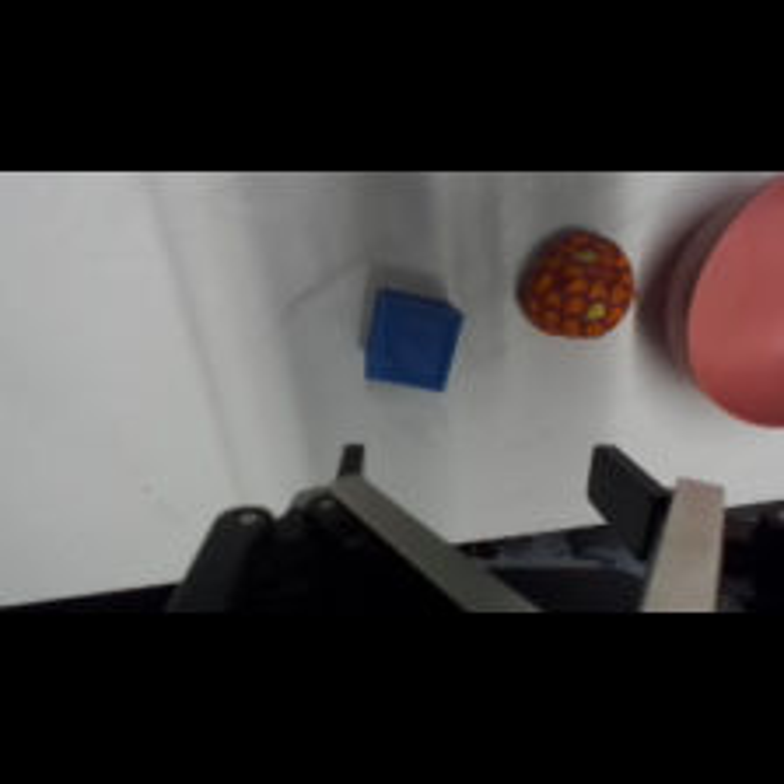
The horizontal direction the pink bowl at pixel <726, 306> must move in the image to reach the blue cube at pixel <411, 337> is left.
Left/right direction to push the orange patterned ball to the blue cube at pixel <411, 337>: left.
